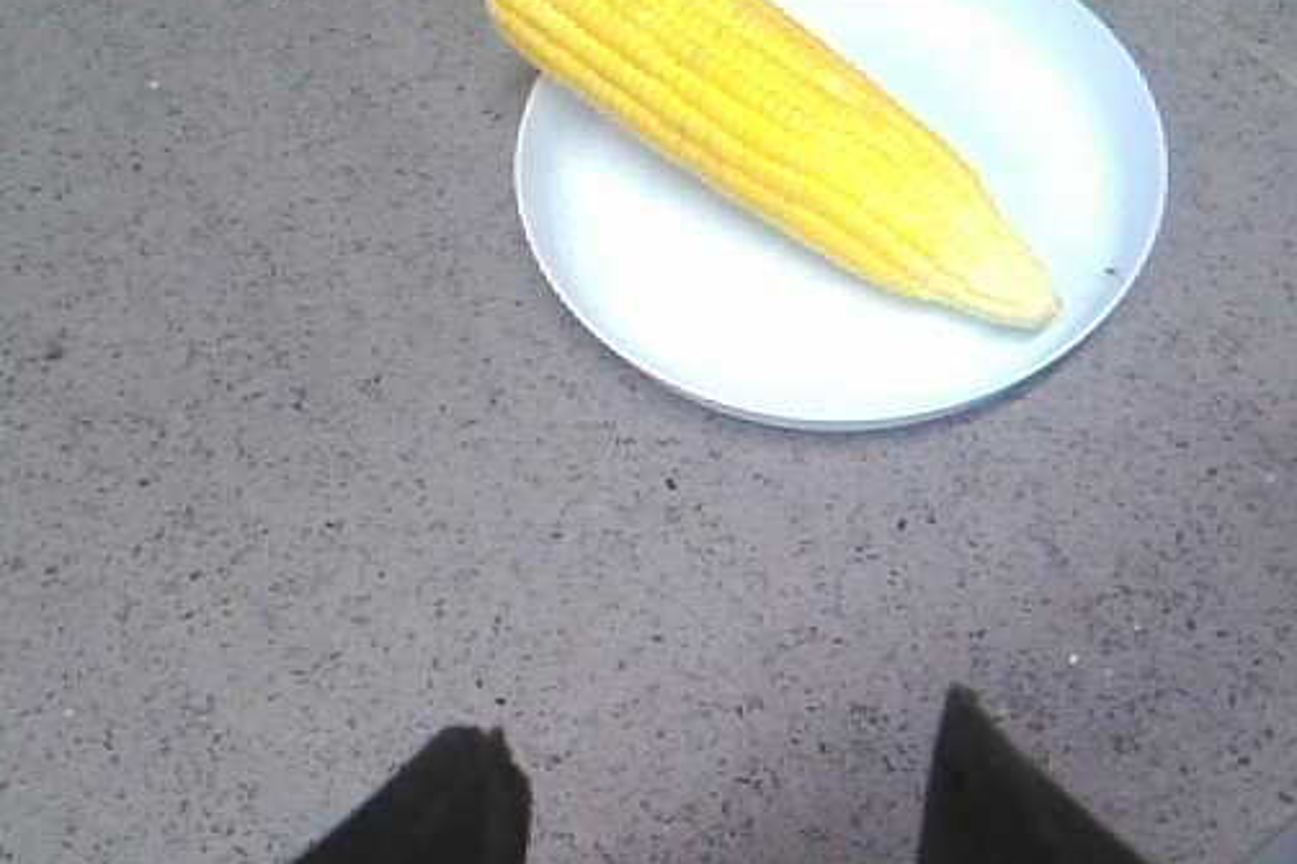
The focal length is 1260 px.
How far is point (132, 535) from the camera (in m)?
0.335
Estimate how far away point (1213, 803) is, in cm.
29.2
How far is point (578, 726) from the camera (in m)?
0.306
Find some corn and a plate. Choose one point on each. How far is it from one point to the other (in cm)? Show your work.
Corn: pixel (759, 127), depth ≈ 33.0 cm
Plate: pixel (723, 331), depth ≈ 35.0 cm
Gap across the image ≈ 5.1 cm
Depth gap = 35.0 - 33.0 = 2.0 cm
Total distance = √(gap across the image² + depth gap²) = √(5.1² + 2.0²) = 5.5 cm
